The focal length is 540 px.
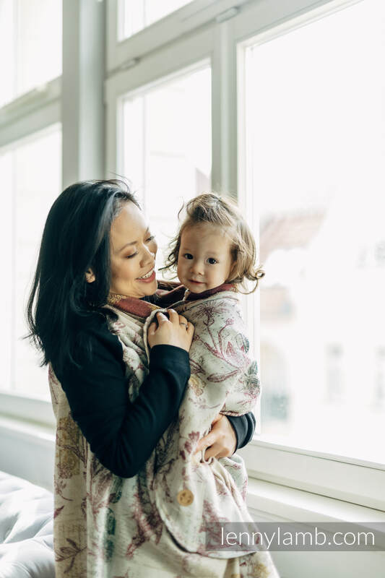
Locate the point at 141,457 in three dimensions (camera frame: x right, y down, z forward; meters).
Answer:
(-0.09, 0.28, 0.91)

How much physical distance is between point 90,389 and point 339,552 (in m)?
0.66

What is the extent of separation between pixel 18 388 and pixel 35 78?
1459 millimetres

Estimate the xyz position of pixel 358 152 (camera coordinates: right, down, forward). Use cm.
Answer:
(40, -33, 131)

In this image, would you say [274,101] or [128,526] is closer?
[128,526]

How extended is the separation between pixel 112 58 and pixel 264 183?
33.9 inches

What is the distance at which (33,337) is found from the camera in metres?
1.13

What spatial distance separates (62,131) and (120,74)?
0.33 meters

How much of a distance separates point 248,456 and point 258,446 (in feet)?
0.15

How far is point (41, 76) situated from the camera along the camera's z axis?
2.47 m

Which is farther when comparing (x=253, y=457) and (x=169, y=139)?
(x=169, y=139)

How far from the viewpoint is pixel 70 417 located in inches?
43.3

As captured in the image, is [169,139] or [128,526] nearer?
[128,526]

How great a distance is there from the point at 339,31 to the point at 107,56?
3.22 ft

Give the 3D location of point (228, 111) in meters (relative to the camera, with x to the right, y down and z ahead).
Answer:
(0.10, -0.50, 1.53)

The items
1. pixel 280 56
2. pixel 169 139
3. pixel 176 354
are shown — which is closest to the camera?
pixel 176 354

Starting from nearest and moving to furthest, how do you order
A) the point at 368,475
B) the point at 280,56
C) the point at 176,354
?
1. the point at 176,354
2. the point at 368,475
3. the point at 280,56

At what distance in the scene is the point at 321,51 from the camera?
4.55 ft

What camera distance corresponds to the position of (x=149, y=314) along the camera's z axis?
1085mm

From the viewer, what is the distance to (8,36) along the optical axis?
2.72m

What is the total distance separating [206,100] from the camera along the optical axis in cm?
167

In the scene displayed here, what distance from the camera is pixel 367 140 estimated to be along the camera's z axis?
1297 mm

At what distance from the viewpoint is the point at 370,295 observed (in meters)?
1.29
